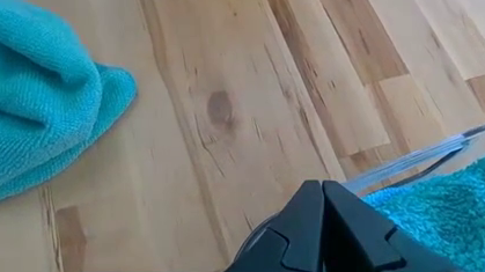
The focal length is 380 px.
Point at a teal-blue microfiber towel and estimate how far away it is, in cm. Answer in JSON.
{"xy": [19, 101], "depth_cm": 20.2}
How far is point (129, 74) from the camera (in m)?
0.25
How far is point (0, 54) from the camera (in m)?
0.21
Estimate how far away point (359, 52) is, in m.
0.30
